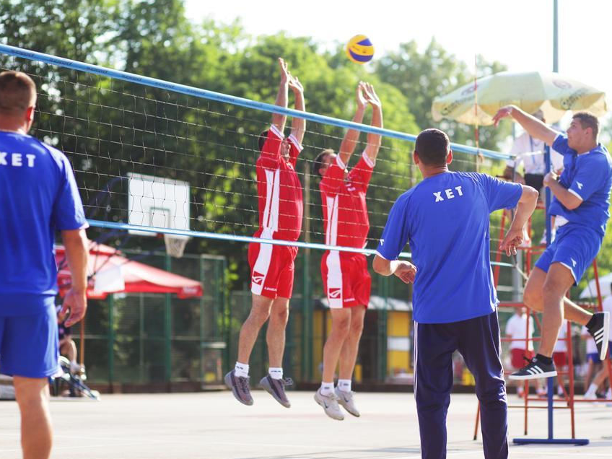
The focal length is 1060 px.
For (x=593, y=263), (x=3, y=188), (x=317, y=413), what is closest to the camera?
(x=3, y=188)

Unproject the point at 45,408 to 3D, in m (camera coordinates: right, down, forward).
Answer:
(-1.19, 0.82, 4.87)

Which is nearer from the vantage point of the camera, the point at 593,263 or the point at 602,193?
the point at 602,193

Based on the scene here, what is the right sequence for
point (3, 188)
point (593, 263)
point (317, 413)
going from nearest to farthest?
point (3, 188) → point (593, 263) → point (317, 413)

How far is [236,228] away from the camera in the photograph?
109ft

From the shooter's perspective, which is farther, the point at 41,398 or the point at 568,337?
the point at 568,337

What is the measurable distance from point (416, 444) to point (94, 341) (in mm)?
15734

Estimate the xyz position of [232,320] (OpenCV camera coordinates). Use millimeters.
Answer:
(-2035, 2516, 29501)

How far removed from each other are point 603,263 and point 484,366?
135ft

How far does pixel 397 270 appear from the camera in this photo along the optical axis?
6.61 m

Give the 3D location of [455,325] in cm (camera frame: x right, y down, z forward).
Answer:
(87, 56, 619)

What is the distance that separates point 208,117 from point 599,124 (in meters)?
26.0

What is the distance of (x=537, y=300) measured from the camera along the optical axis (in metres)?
8.39

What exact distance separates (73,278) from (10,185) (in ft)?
1.67

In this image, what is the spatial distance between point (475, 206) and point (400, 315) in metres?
24.1

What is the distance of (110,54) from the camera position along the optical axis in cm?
3810

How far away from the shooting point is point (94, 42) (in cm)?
3645

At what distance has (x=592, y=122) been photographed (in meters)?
8.52

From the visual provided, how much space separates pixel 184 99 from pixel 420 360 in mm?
27292

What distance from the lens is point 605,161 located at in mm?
8386

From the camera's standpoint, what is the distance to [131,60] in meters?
38.6

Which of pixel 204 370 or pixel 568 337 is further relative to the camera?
pixel 204 370

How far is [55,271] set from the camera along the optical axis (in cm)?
495
